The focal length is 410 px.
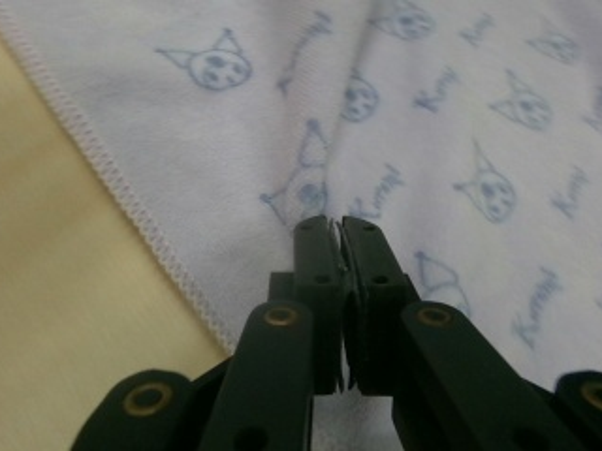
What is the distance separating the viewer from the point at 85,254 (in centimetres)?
9.3

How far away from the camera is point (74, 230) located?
94 mm

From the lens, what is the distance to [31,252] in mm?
107

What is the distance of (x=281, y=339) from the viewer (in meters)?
0.065

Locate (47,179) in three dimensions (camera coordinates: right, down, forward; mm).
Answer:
(-61, -11, 96)

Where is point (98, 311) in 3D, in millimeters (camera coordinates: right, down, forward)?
(-45, 19, 89)

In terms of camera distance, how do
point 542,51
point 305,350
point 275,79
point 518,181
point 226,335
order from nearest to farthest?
point 305,350
point 226,335
point 275,79
point 518,181
point 542,51

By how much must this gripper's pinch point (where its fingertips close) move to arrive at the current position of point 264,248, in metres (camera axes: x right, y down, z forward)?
(-0.018, -0.001, -0.007)

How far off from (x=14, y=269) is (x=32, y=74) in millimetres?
52

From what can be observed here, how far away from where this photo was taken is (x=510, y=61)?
0.201 m

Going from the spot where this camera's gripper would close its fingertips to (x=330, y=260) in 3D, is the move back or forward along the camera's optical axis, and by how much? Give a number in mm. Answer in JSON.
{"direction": "back", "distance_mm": 27}

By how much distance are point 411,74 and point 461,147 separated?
0.040 metres

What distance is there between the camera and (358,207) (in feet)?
0.428

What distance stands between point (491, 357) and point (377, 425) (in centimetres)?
5.0

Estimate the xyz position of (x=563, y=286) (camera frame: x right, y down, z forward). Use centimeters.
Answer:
(10.1, 2.4, 15.8)

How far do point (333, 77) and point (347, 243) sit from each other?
88 mm

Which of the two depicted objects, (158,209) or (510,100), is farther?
(510,100)

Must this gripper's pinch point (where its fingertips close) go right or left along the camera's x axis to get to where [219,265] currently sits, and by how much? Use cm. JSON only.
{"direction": "left", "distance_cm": 2.8}

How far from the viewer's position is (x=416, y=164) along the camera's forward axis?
0.155 meters

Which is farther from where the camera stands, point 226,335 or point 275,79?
point 275,79

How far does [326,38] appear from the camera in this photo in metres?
0.168

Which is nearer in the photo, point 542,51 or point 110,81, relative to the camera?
point 110,81

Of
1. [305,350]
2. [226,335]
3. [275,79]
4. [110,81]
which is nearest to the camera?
[305,350]

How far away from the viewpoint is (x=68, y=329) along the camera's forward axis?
93mm

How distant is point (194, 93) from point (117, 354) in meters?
0.080

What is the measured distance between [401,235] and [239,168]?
2.18 inches

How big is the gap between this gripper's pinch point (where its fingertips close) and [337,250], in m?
0.017
